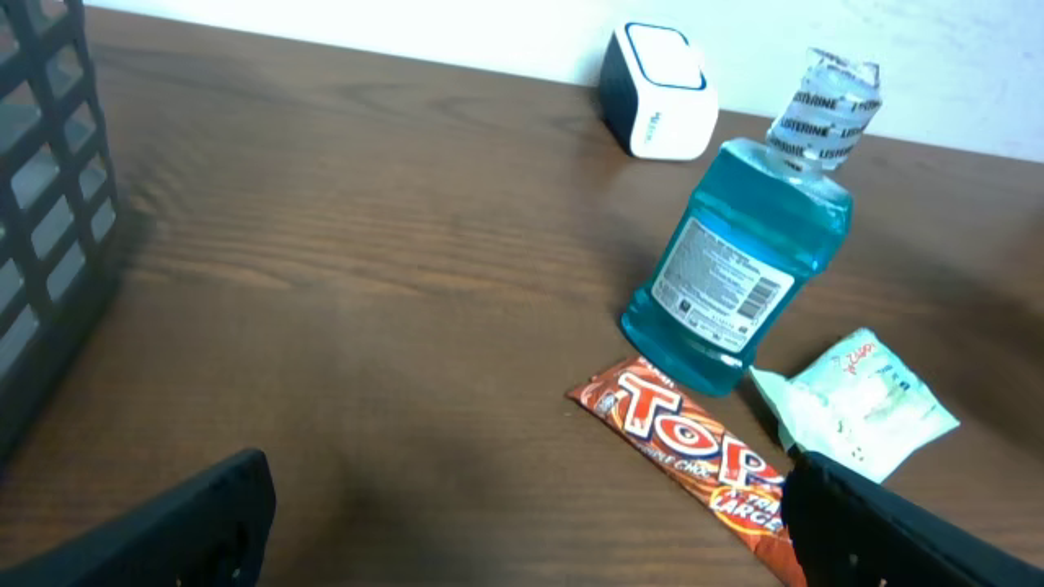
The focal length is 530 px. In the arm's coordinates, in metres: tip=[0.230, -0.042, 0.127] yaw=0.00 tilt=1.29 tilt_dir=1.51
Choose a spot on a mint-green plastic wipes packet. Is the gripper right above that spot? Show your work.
Mint-green plastic wipes packet: pixel (860, 413)
Where the gripper would land: below the image
Offset right in the image: about 0.214 m
Offset up in the image: about 0.122 m
Image right, in the arm's axes = (cos(yaw), sin(yaw)) = (cos(0.00), sin(0.00)) = (1.000, 0.000)
Image up, in the arm's axes = (-sin(yaw), cos(yaw)) = (0.000, 1.000)
Move = offset right * image right + offset up * image up = 0.214 * (1.000, 0.000) + 0.122 * (0.000, 1.000) = (0.214, 0.122) m
New position = tip + move = (0.230, -0.042) + (0.214, 0.122) = (0.444, 0.080) m
Distance to move = sqrt(0.214^2 + 0.122^2) = 0.246 m
Lined up (within 0.02 m)? 0.246 >= 0.02, so no
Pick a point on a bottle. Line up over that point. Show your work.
Bottle: pixel (767, 220)
Where the gripper would land: below the image
Offset right in the image: about 0.117 m
Offset up in the image: about 0.152 m
Image right, in the arm's axes = (cos(yaw), sin(yaw)) = (cos(0.00), sin(0.00)) = (1.000, 0.000)
Image up, in the arm's axes = (-sin(yaw), cos(yaw)) = (0.000, 1.000)
Move = offset right * image right + offset up * image up = 0.117 * (1.000, 0.000) + 0.152 * (0.000, 1.000) = (0.117, 0.152) m
New position = tip + move = (0.230, -0.042) + (0.117, 0.152) = (0.347, 0.110) m
Distance to move = sqrt(0.117^2 + 0.152^2) = 0.192 m
Lined up already (within 0.02 m)? 0.192 >= 0.02, so no
